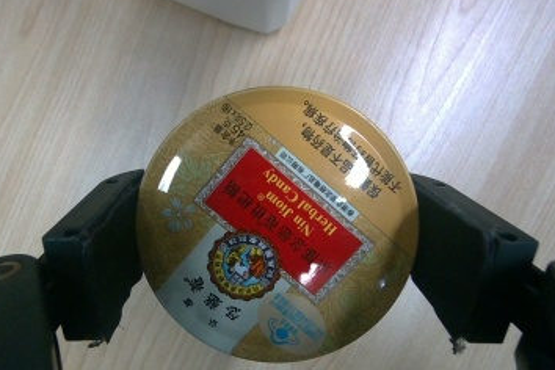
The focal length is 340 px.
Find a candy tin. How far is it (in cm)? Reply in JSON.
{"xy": [278, 217], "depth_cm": 8.0}
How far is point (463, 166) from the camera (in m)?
0.18
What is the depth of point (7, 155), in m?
0.20
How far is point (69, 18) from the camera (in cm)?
19.7
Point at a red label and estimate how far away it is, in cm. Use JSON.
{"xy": [257, 199], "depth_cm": 8.0}
